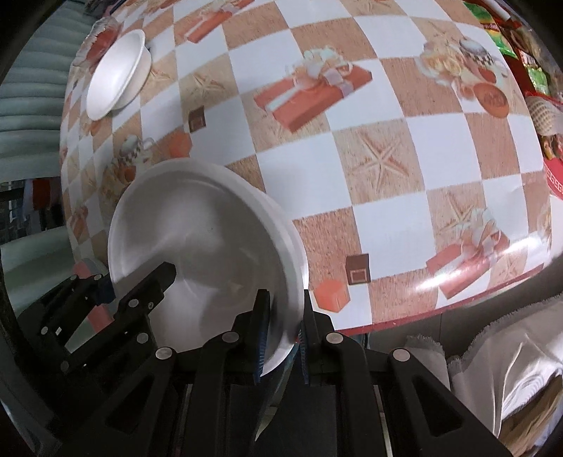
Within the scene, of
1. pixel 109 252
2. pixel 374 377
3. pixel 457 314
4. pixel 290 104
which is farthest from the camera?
pixel 457 314

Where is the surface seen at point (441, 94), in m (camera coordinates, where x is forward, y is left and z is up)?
(0.125, -0.149, 0.137)

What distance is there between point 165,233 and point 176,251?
0.02 meters

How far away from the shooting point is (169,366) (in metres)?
0.06

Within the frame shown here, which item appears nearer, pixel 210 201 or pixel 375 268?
pixel 210 201

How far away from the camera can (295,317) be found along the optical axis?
0.10 m

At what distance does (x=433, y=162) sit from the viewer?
14.5cm

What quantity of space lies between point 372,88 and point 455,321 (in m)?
1.00

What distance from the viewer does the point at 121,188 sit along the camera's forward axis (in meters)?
0.22

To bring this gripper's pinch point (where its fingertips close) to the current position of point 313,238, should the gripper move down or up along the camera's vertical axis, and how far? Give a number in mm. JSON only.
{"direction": "up", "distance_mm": 38}

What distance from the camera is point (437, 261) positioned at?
162 millimetres

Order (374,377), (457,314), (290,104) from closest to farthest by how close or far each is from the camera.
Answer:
(374,377) → (290,104) → (457,314)

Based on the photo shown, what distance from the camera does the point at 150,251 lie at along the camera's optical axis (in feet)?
0.48

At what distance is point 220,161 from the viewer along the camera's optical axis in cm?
18.9

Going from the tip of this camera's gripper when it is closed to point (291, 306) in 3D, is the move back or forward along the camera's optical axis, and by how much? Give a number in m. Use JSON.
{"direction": "back", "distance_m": 0.030}

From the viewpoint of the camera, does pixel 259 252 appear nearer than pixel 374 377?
No

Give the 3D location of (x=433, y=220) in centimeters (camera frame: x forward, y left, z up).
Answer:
(15.6, -13.3, 1.8)

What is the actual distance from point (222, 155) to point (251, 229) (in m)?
0.10

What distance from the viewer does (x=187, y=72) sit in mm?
170

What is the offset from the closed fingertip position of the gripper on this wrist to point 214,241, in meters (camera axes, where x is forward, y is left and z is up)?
(0.015, 0.048, 0.036)

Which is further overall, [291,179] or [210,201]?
[291,179]

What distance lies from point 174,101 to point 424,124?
25.7cm

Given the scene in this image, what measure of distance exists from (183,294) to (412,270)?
198 millimetres

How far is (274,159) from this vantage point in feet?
0.58

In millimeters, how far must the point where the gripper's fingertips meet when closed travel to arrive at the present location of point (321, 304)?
79

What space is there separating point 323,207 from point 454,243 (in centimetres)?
13.0

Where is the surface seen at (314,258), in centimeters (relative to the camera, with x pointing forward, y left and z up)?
(18.9, -2.8, -1.5)
